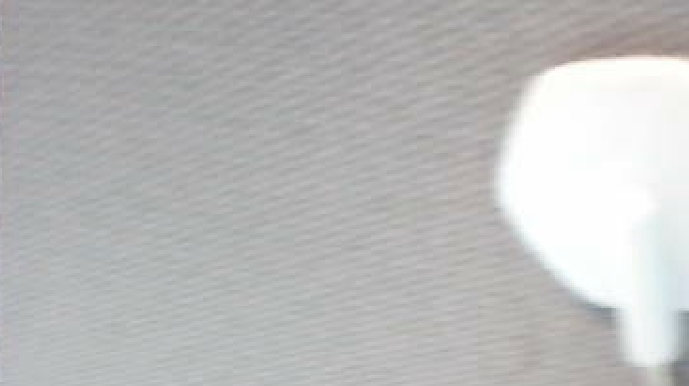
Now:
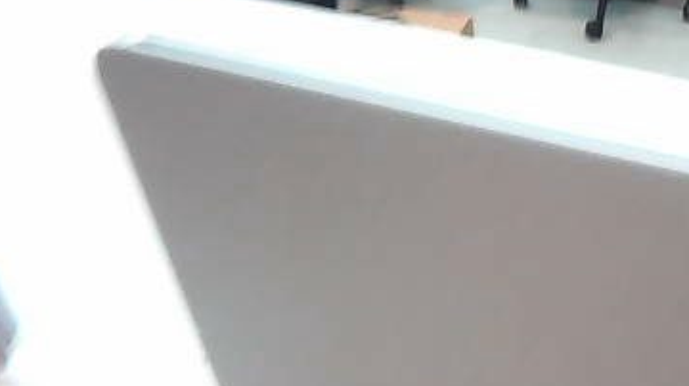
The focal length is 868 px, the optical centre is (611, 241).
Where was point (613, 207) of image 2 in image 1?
out of view
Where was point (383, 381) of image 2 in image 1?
out of view
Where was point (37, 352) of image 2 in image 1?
out of view
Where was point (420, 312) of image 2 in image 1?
out of view
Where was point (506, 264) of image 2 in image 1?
out of view
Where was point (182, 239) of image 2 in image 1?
out of view
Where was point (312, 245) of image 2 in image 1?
out of view
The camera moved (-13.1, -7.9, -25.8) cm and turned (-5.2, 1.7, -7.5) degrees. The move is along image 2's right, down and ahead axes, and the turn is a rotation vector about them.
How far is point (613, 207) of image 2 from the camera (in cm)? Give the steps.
Match in image 1: out of view, so can't triangulate
Depth: about 35.2 cm
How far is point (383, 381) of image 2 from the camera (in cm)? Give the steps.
Match in image 1: out of view, so can't triangulate
Depth: about 48.6 cm
